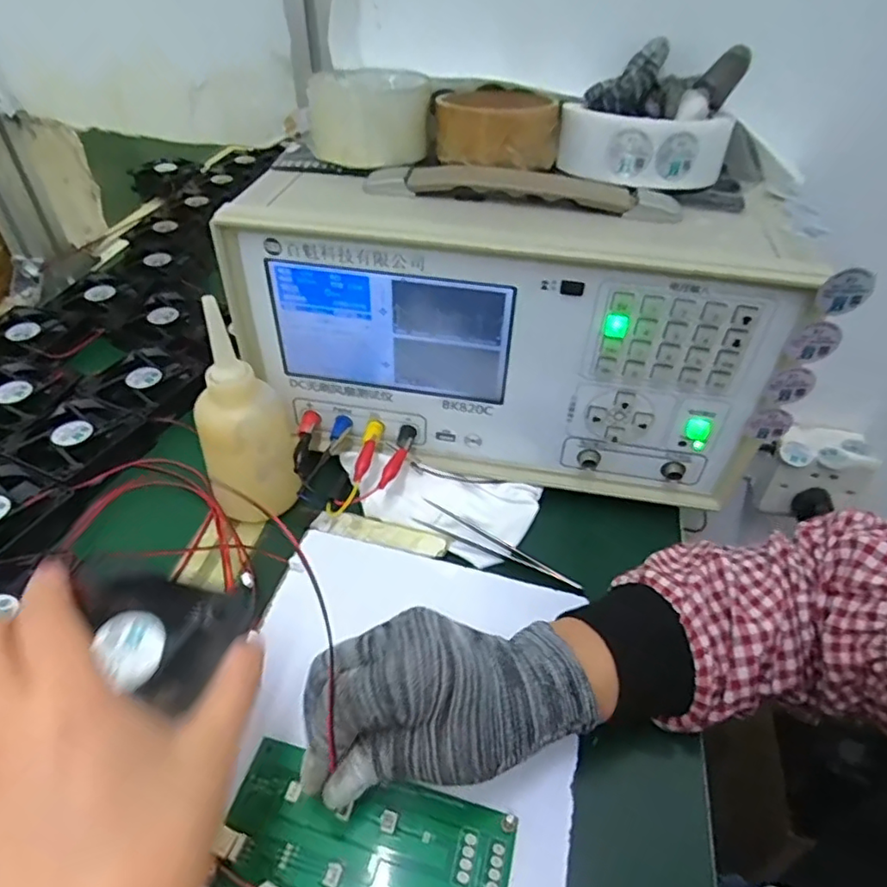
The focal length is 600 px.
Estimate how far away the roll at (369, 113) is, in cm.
41.3
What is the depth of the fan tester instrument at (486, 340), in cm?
42.7
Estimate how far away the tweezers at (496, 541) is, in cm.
41.6
